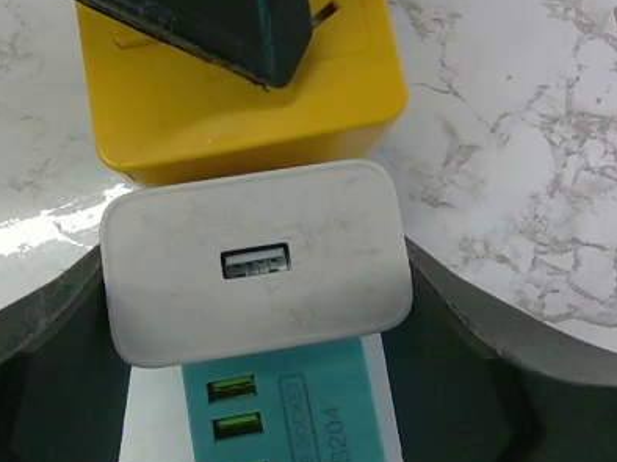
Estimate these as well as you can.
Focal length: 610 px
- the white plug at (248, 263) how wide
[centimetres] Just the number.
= 3
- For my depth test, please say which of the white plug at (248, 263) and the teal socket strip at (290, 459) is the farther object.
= teal socket strip
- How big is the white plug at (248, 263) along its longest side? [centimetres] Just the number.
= 5
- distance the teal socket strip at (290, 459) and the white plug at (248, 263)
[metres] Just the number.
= 0.07
